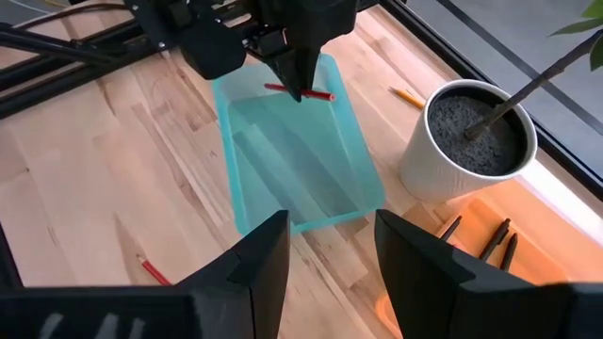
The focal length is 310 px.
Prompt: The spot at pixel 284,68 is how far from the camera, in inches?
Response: 12 in

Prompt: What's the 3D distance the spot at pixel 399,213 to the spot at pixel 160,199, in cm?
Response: 34 cm

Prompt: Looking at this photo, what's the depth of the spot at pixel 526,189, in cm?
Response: 47 cm

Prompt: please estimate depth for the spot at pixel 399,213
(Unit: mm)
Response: 445 mm

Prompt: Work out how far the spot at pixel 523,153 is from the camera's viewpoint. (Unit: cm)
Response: 35 cm

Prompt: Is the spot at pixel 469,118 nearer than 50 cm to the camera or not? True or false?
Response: true

